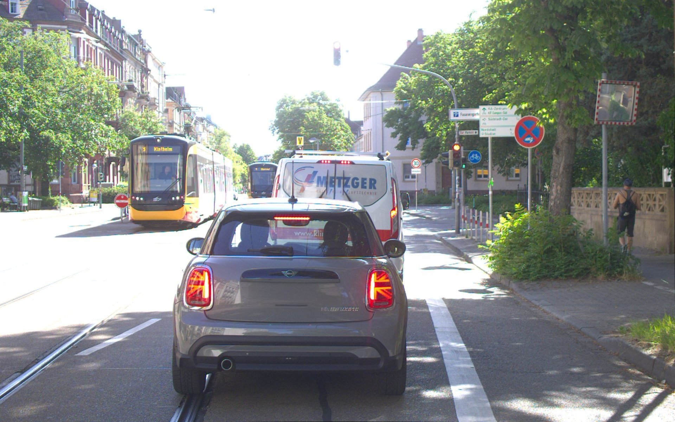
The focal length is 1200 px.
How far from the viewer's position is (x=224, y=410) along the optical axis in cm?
838

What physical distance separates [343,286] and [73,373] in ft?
9.37

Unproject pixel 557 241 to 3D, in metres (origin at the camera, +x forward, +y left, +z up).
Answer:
(20.29, -3.74, -0.58)

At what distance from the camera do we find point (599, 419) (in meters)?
8.41

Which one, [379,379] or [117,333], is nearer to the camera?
[379,379]

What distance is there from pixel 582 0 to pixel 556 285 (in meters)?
4.58

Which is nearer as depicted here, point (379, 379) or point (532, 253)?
point (379, 379)

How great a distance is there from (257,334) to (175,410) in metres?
0.80

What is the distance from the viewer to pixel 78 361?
10554 millimetres

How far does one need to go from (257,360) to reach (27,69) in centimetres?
6674

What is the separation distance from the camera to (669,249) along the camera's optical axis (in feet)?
86.4

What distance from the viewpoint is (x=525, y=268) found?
20.2 metres

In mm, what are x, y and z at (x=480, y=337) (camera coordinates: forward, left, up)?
(12805, -1544, -1379)

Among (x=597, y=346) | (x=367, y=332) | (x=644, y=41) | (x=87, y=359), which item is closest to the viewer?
(x=367, y=332)

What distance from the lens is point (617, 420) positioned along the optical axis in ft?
27.5

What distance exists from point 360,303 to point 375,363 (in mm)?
423

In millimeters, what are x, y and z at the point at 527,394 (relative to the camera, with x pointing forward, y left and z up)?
(9268, -1479, -1431)

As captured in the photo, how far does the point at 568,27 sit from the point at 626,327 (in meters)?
7.56

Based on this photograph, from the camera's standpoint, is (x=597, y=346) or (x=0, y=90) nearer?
(x=597, y=346)

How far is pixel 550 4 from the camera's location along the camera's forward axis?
1994 centimetres

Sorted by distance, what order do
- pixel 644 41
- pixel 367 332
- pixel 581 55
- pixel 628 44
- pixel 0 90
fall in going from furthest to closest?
pixel 0 90 → pixel 644 41 → pixel 628 44 → pixel 581 55 → pixel 367 332

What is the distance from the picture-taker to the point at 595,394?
9372 mm

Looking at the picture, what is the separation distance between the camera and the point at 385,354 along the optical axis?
27.3 feet
